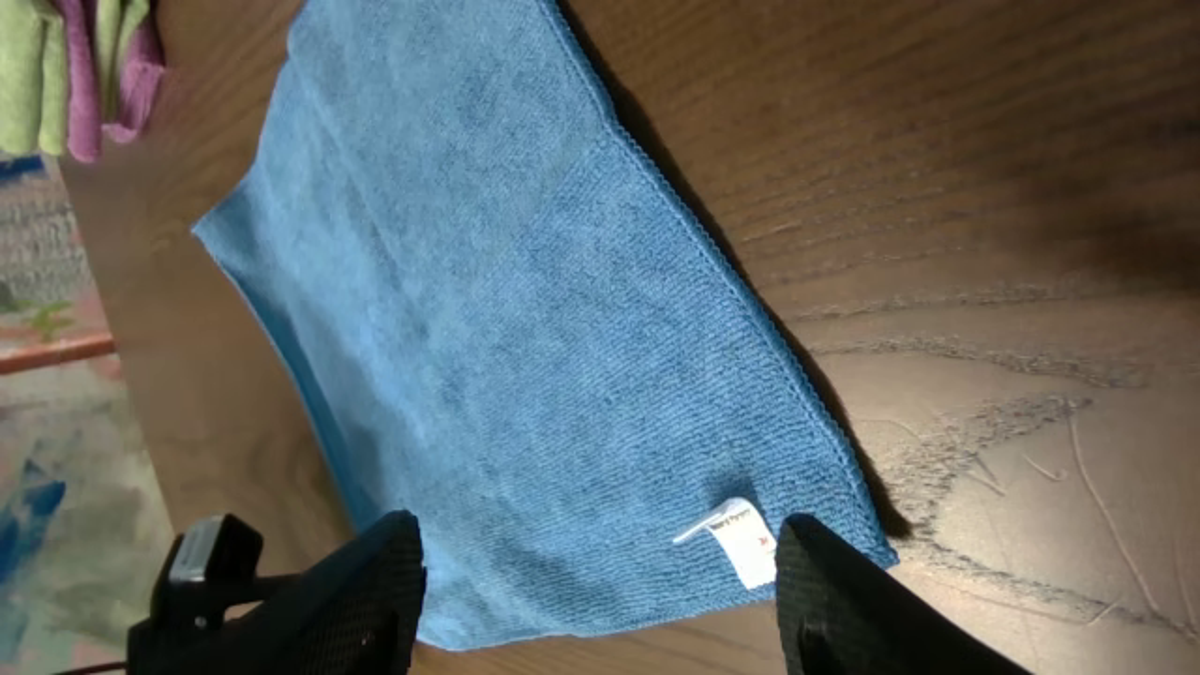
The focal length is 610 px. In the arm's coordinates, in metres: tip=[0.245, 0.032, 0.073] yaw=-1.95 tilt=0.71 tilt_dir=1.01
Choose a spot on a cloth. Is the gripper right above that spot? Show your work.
Cloth: at (555, 390)
Going straight down, the gripper lands at: (810, 394)
Gap right in the picture ≈ -0.094 m
Gap up in the picture ≈ -0.027 m
Picture right, in the arm's axes = (cos(yaw), sin(yaw)) = (cos(-1.95), sin(-1.95)) = (-0.370, -0.929)
Picture up, in the arm's axes = (-sin(yaw), cos(yaw)) = (0.929, -0.370)
Move = gap right * picture right + gap up * picture up = -0.094 * (-0.370, -0.929) + (-0.027) * (0.929, -0.370) = (0.010, 0.097) m
New position = tip + move = (0.245, 0.032) + (0.010, 0.097) = (0.255, 0.129) m
Length of the move = sqrt(0.010^2 + 0.097^2) = 0.098 m
Lined up (within 0.02 m)? 0.098 >= 0.02, so no
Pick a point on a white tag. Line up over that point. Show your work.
White tag: at (735, 524)
Going straight down, the gripper lands at: (810, 394)
Gap right in the picture ≈ -0.017 m
Gap up in the picture ≈ -0.047 m
Picture right, in the arm's axes = (cos(yaw), sin(yaw)) = (cos(-1.95), sin(-1.95)) = (-0.370, -0.929)
Picture up, in the arm's axes = (-sin(yaw), cos(yaw)) = (0.929, -0.370)
Move = gap right * picture right + gap up * picture up = -0.017 * (-0.370, -0.929) + (-0.047) * (0.929, -0.370) = (-0.037, 0.033) m
New position = tip + move = (0.245, 0.032) + (-0.037, 0.033) = (0.208, 0.065) m
Length of the move = sqrt((-0.037)^2 + 0.033^2) = 0.050 m
Lined up already (within 0.02 m)? 0.050 >= 0.02, so no
